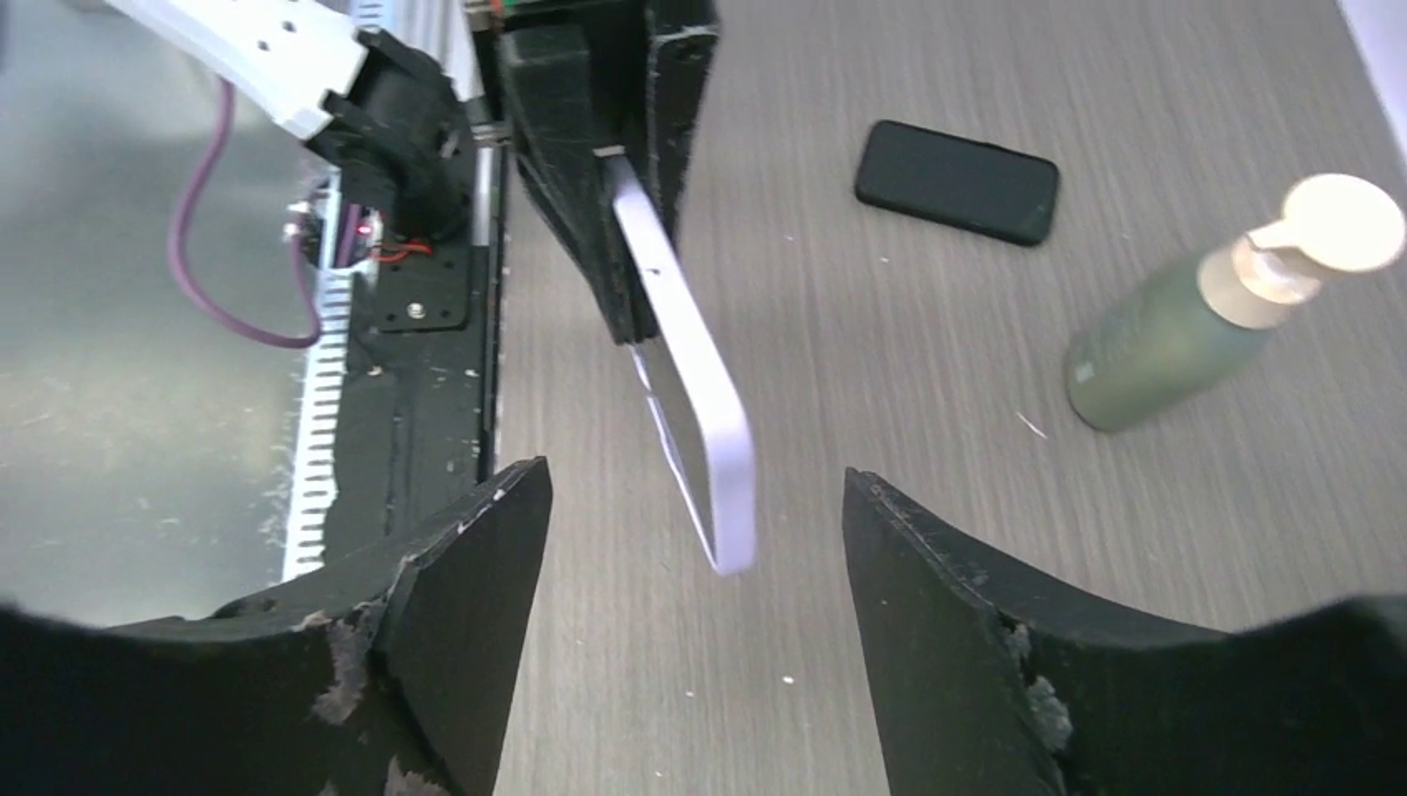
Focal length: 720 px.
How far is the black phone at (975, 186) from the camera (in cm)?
54.1
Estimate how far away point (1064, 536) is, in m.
0.474
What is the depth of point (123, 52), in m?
0.611
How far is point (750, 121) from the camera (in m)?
0.580
